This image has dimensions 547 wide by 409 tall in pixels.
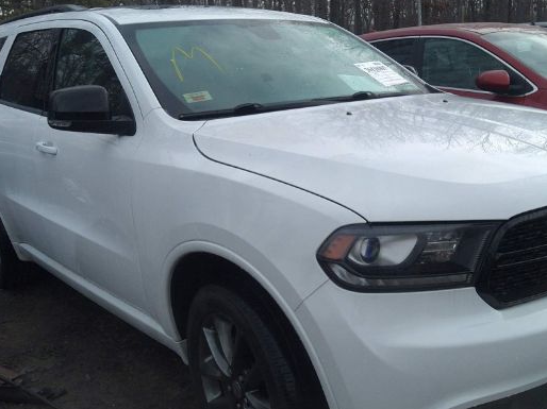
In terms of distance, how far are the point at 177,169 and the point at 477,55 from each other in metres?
3.73

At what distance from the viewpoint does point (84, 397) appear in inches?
133

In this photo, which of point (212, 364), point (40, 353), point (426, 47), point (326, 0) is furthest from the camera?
point (326, 0)

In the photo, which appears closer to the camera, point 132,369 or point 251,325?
point 251,325

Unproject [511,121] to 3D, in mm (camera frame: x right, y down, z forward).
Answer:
(967, -337, 2765)

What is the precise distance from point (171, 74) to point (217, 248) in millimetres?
1034

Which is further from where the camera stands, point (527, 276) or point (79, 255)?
point (79, 255)

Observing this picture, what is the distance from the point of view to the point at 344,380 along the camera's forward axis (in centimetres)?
194

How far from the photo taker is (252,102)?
300cm

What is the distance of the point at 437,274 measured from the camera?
6.32ft

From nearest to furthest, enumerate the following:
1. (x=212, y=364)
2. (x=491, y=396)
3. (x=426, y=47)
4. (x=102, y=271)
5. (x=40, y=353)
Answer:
1. (x=491, y=396)
2. (x=212, y=364)
3. (x=102, y=271)
4. (x=40, y=353)
5. (x=426, y=47)

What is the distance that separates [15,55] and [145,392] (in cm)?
233

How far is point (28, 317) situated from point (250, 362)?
8.29 ft

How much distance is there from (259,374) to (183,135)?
3.10 ft

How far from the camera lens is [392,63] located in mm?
3910

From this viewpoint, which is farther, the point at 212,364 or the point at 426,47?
the point at 426,47

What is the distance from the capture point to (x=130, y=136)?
9.47 feet

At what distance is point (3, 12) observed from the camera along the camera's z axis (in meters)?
19.1

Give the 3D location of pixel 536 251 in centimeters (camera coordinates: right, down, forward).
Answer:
(79, 14, 203)

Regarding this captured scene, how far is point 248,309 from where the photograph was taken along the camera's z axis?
7.40 ft

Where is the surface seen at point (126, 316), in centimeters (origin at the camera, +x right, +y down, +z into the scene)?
(-66, 51, 313)

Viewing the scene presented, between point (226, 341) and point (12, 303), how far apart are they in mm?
2750

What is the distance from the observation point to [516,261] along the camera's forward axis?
199 cm
